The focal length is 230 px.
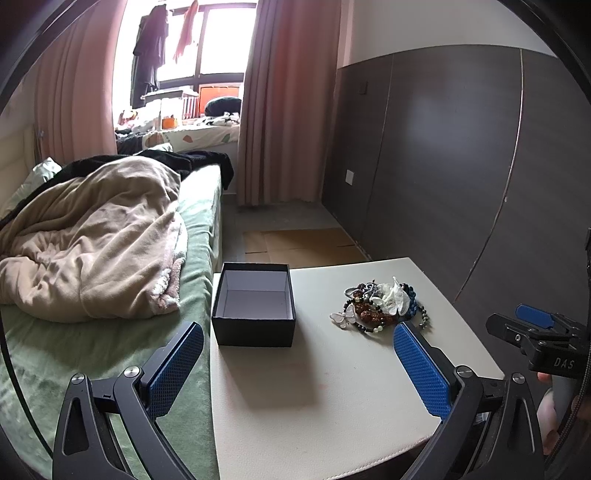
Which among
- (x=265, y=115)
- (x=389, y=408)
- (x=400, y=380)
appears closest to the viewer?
(x=389, y=408)

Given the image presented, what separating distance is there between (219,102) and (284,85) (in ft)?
1.798

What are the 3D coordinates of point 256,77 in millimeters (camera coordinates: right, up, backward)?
(-270, 1175, -1132)

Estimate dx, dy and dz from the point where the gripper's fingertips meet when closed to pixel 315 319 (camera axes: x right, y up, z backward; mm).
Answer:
(28, -62, -213)

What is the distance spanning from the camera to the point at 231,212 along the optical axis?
1.653 metres

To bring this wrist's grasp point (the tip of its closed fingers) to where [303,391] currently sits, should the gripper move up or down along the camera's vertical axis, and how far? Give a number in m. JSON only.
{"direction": "down", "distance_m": 0.129}

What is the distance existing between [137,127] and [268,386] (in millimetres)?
2355

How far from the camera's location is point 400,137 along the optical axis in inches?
35.19

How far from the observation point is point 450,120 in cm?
59.6

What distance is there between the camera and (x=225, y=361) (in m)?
0.263

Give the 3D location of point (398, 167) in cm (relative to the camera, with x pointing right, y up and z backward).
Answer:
(48.4, 42.8, -94.8)

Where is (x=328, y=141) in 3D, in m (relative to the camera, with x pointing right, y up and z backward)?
(0.235, 0.875, -1.561)

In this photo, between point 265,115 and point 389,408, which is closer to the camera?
point 389,408

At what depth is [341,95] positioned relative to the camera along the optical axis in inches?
52.22

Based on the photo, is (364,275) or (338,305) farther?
(364,275)

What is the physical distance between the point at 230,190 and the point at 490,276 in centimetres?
170.4

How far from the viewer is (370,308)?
0.346 metres

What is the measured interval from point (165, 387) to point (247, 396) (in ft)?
0.660

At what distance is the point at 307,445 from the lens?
0.597 feet

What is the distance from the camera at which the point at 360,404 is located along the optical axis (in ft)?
0.747

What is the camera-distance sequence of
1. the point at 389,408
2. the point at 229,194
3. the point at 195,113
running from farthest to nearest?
1. the point at 195,113
2. the point at 229,194
3. the point at 389,408

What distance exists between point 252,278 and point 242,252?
0.916m

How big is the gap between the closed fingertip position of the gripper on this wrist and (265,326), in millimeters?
147

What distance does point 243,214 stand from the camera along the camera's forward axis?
1.634 meters

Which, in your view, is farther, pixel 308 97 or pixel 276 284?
pixel 308 97

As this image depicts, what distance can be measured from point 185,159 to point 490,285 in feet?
4.613

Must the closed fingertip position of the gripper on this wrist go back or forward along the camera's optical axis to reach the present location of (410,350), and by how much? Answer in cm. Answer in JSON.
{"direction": "back", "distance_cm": 4.3}
